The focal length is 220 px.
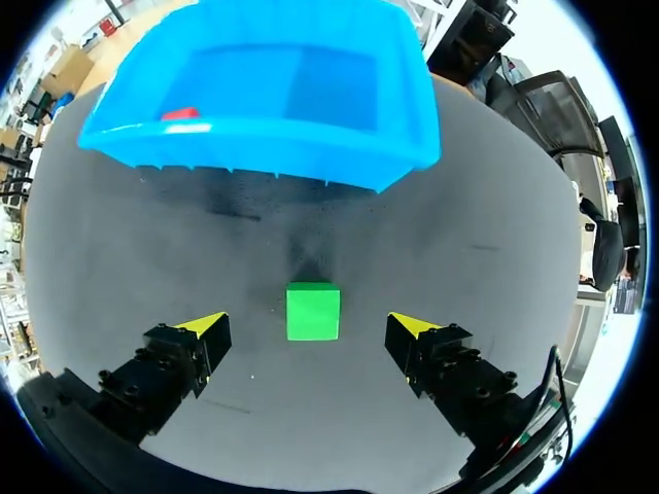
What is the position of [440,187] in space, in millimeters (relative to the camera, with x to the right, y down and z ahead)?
(97, -42, 150)

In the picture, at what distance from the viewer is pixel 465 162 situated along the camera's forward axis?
154mm

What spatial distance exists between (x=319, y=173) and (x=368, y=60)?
0.142 metres

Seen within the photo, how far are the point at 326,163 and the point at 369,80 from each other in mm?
114

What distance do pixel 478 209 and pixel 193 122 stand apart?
0.211m

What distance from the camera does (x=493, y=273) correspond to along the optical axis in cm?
14.9

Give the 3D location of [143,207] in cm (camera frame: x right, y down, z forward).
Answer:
(-14.1, -2.7, 13.4)

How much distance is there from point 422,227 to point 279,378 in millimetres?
152

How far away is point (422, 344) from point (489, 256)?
0.143 meters

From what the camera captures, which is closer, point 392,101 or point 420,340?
point 420,340

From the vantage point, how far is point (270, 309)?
0.449 ft

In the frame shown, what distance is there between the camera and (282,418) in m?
0.131

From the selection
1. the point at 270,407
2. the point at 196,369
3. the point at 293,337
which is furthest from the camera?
the point at 270,407

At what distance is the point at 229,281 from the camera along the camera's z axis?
136mm

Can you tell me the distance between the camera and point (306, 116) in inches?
5.73

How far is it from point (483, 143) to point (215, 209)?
9.98 inches

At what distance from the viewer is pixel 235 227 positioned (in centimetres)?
13.9

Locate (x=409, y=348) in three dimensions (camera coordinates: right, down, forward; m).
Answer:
(0.038, 0.045, 0.078)

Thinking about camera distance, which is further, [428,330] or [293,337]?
[293,337]

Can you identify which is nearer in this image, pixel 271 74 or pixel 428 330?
pixel 428 330

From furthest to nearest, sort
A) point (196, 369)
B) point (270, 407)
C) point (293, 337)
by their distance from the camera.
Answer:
point (270, 407), point (293, 337), point (196, 369)

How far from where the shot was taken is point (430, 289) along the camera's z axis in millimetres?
144

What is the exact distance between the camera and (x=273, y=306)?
0.450 feet
